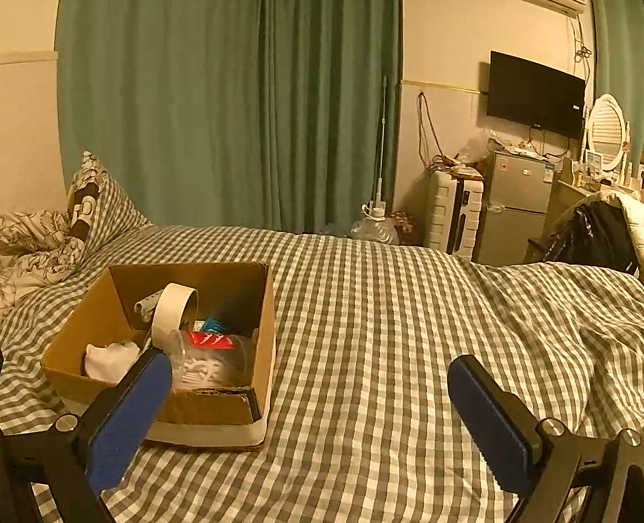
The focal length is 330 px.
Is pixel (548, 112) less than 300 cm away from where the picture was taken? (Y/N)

Y.

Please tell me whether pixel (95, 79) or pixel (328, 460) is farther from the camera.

Pixel (95, 79).

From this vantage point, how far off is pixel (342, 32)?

179.3 cm.

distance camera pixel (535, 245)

134.7 cm.

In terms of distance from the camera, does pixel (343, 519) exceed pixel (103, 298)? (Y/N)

N.

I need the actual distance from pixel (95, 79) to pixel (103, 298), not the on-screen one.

84.8 cm.

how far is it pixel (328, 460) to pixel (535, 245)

149.9 cm.

